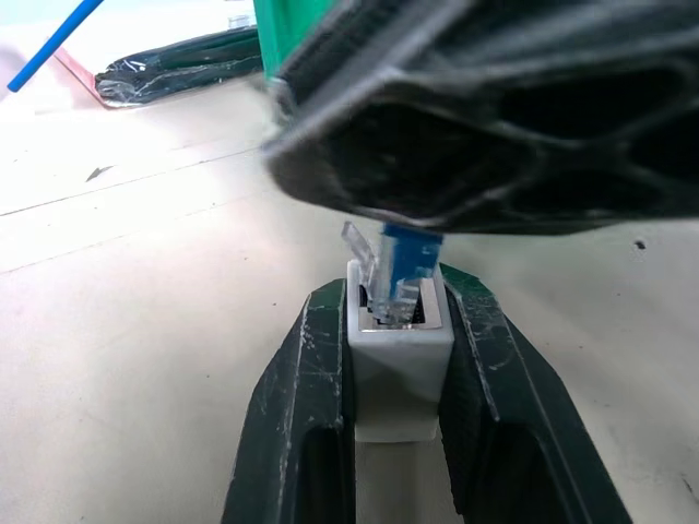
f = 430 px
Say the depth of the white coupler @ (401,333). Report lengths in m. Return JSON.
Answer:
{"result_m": 0.069}
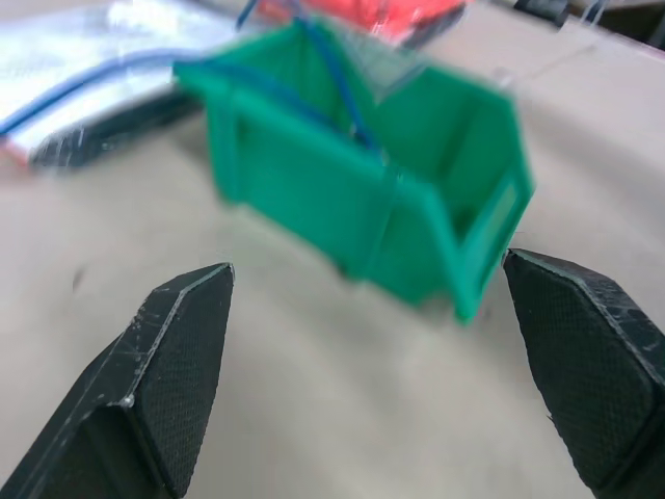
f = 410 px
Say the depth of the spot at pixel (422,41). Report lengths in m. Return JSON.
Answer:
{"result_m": 0.393}
